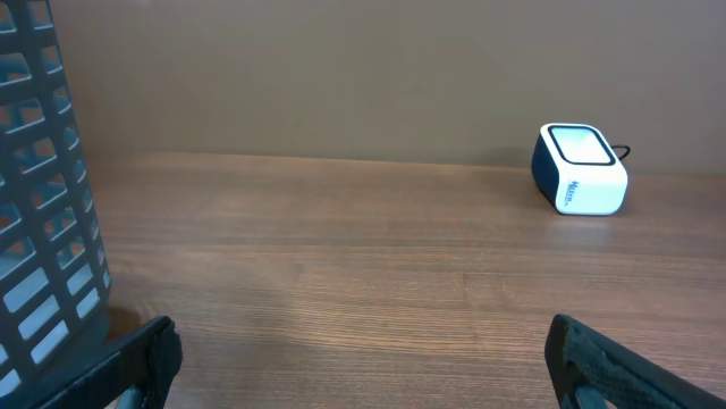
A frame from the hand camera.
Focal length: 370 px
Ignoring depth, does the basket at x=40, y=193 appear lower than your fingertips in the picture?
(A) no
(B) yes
A
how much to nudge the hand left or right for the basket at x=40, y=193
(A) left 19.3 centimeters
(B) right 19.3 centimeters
A
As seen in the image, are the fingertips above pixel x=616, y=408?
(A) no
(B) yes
B
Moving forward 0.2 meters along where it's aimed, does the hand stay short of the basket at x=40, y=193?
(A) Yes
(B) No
B
